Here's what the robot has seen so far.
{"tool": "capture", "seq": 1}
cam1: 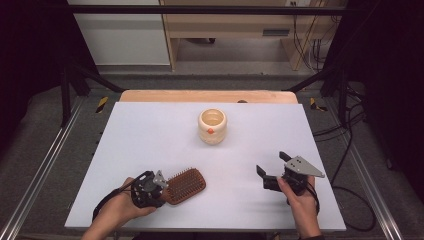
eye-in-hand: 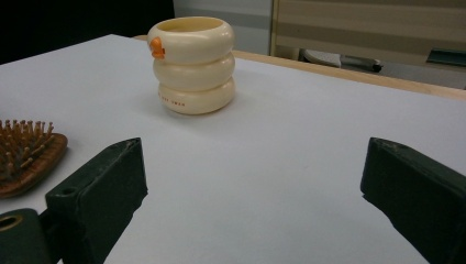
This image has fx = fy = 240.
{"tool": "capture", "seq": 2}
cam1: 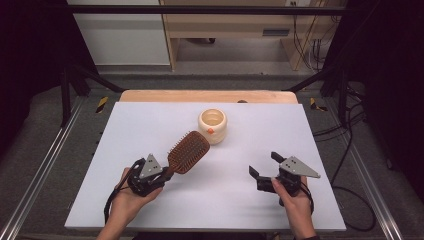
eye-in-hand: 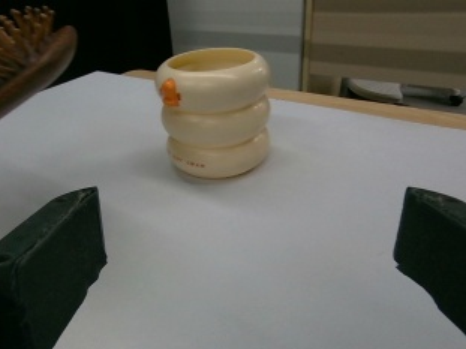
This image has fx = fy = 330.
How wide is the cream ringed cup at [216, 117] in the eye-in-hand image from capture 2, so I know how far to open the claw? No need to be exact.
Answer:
I'd estimate 9 centimeters.
